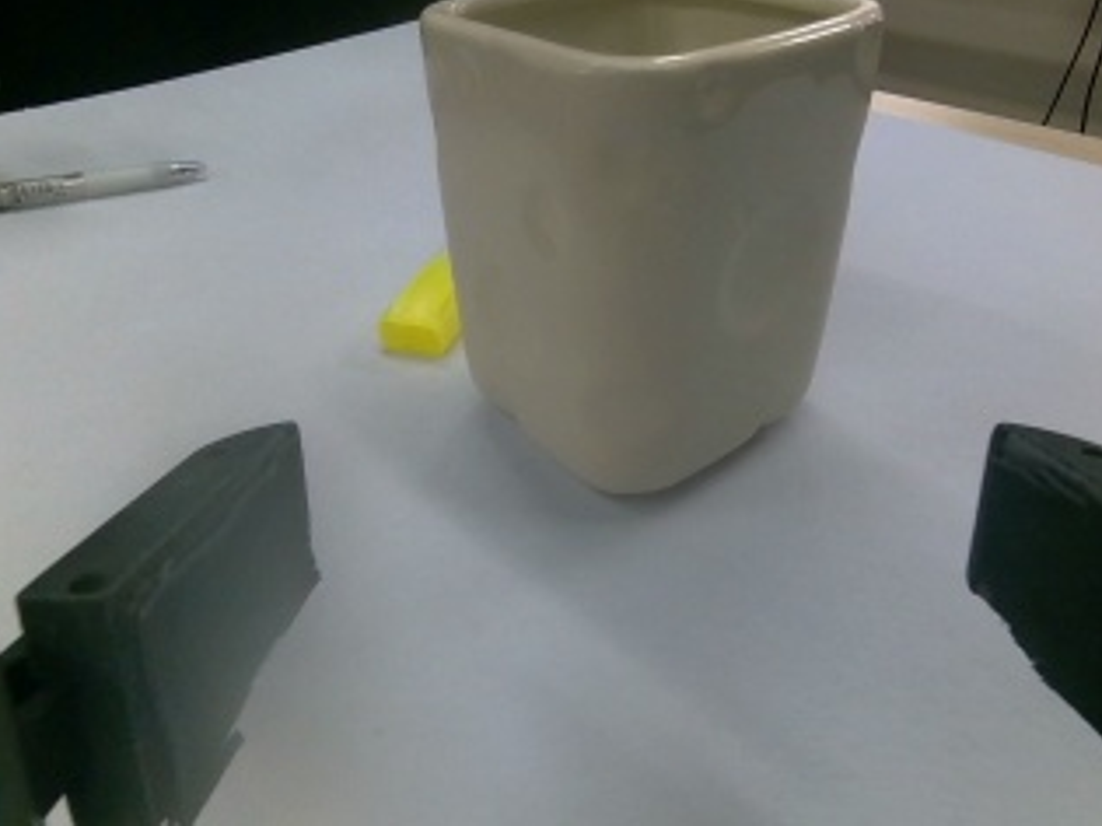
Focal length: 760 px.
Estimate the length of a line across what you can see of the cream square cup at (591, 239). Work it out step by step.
Actual span ≈ 9.3 cm
Edges: (449, 239), (841, 239)
Span in pixels = 841 - 449 = 392 px
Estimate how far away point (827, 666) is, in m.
0.156
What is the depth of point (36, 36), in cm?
60.7
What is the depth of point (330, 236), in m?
0.322
